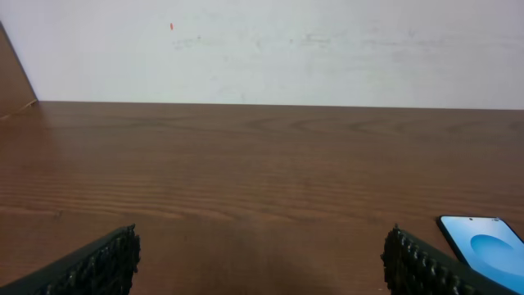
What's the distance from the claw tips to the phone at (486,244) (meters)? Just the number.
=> 0.315
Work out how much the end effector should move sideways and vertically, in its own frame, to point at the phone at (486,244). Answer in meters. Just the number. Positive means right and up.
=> (0.241, -0.147)
